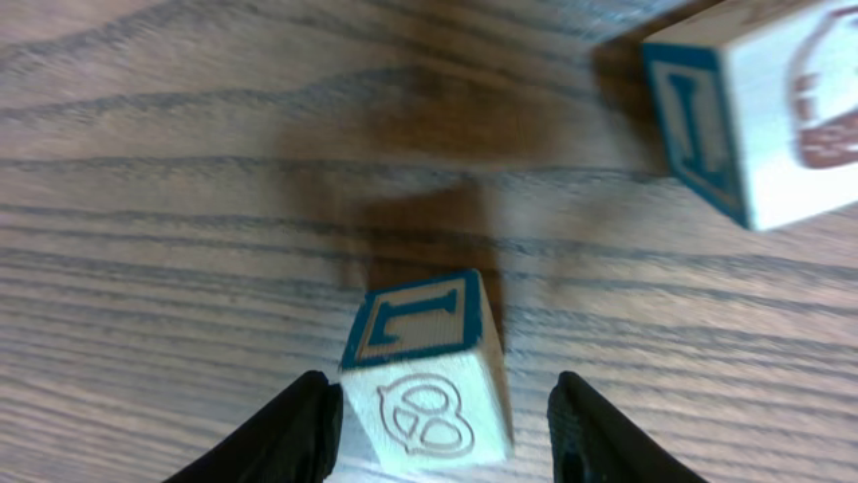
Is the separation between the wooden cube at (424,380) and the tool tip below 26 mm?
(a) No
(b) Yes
(b) Yes
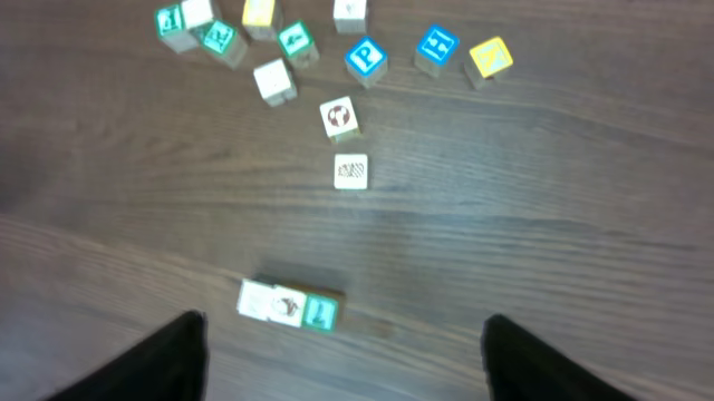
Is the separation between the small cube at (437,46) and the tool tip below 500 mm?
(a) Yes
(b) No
(a) Yes
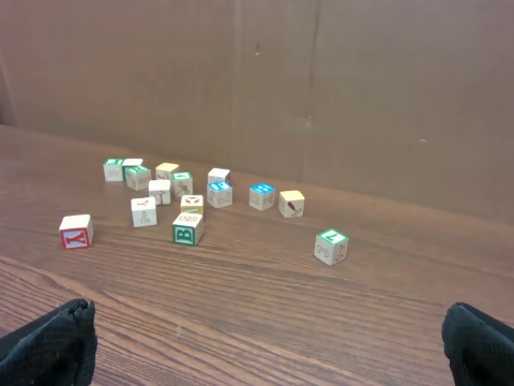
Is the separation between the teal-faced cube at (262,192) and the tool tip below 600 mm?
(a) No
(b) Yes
(b) Yes
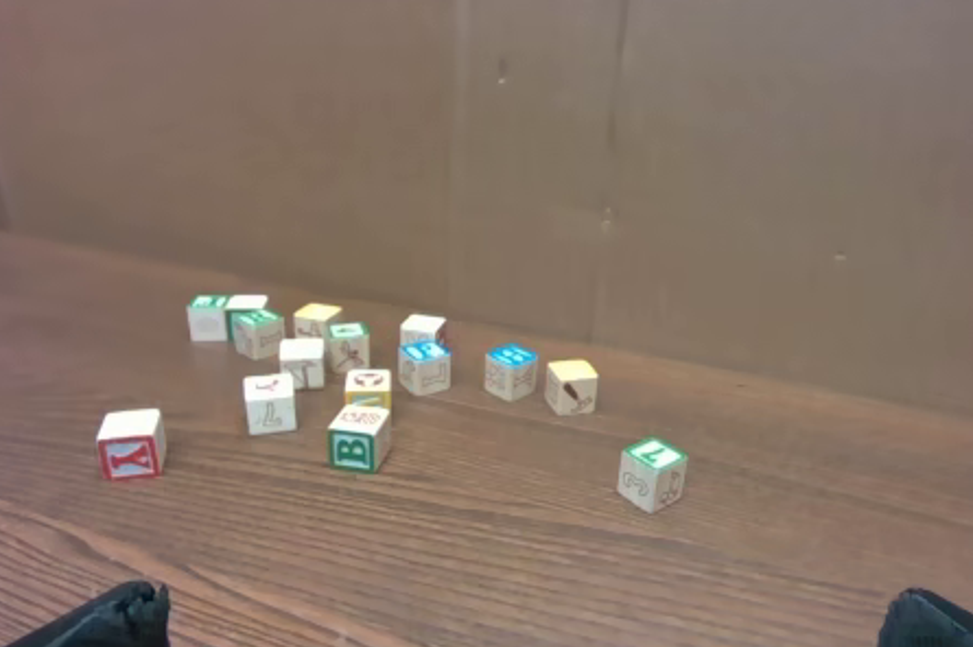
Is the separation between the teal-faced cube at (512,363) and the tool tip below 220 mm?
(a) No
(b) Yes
(a) No
